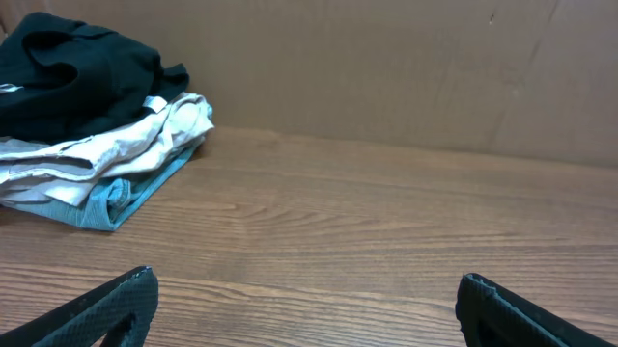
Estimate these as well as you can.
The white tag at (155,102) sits 40.7 centimeters from the gripper's fingertips.
